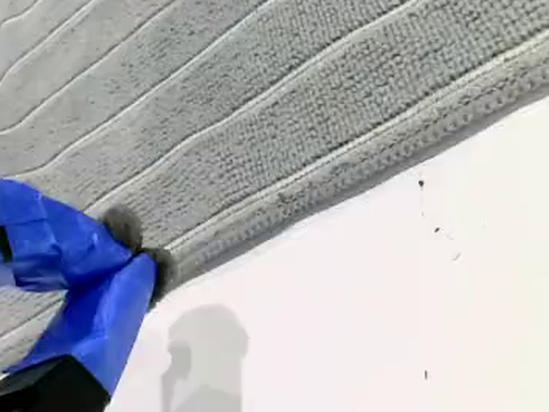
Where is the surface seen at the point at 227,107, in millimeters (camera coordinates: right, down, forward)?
(-11, -23, 165)

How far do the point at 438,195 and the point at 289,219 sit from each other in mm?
31

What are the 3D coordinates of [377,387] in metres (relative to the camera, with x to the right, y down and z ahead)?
(0.018, 0.032, 0.126)

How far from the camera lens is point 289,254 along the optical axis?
145 mm

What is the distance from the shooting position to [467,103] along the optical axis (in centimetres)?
13.2

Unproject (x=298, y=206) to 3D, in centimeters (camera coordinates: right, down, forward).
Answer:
(0.5, 0.0, 14.6)

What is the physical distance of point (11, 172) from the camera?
0.21 m

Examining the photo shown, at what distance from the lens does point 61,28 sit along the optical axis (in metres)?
0.22

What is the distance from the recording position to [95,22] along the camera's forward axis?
210mm

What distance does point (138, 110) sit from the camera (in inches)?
7.24

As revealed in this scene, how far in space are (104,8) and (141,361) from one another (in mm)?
112

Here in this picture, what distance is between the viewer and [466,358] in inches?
4.71

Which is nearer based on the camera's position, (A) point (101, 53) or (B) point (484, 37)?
(B) point (484, 37)

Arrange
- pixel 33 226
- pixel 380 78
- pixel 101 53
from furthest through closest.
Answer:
pixel 101 53 → pixel 380 78 → pixel 33 226

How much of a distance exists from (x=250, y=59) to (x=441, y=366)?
0.274 ft

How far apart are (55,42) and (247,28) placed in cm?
8.0

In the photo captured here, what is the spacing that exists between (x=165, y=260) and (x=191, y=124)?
3.4 centimetres

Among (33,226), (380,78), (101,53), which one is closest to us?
(33,226)

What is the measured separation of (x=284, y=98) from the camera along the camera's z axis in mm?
157

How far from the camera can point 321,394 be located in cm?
13.2
